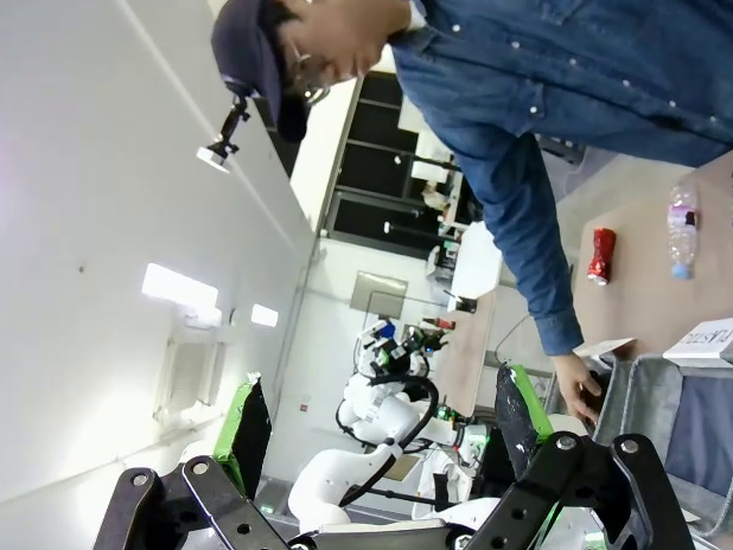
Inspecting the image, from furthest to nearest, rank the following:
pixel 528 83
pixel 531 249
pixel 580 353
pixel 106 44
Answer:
pixel 106 44 → pixel 580 353 → pixel 531 249 → pixel 528 83

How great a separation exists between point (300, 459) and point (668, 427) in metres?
5.172

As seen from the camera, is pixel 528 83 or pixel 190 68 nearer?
pixel 528 83

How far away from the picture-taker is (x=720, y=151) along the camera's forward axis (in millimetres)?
536

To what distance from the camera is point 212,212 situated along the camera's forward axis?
272.8 centimetres

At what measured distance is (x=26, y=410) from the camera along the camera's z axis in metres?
1.277

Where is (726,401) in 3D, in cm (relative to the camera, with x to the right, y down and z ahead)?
(51.3, 17.7, 44.5)

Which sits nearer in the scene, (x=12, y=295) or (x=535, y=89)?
(x=535, y=89)

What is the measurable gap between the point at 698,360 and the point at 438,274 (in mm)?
5184

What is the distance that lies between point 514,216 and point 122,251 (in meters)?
1.814

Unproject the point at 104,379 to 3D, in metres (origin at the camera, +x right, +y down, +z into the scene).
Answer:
(-1.291, 0.514, 1.835)

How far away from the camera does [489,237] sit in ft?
7.221

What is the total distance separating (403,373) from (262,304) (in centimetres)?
334.7

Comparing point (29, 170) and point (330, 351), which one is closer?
point (29, 170)

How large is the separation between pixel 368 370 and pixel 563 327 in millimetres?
482

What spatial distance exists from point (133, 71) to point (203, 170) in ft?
3.099

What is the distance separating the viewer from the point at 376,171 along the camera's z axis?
6.176m

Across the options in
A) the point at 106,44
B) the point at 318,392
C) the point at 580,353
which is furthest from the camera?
the point at 318,392

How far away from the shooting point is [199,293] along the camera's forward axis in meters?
2.782

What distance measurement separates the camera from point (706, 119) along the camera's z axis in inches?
18.90

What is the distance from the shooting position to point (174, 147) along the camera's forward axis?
208.3 cm

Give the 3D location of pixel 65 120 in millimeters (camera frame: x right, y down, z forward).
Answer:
(-1102, -575, 1255)

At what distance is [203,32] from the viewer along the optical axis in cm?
198.1
